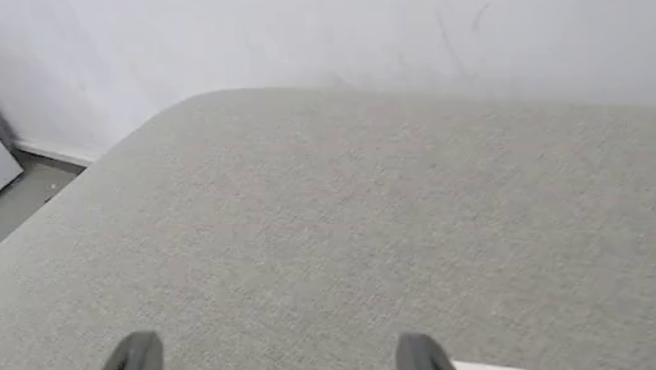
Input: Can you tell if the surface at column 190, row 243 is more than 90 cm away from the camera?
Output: No
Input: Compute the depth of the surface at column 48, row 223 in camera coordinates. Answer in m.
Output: It's about 0.475 m away.
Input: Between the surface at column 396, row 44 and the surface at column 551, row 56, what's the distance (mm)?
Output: Just about 143 mm.
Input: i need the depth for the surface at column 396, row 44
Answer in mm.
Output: The surface at column 396, row 44 sits about 600 mm away.
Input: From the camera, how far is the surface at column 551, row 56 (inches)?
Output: The depth is 20.3 in.
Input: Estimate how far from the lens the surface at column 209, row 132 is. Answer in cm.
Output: Approximately 51.3 cm.
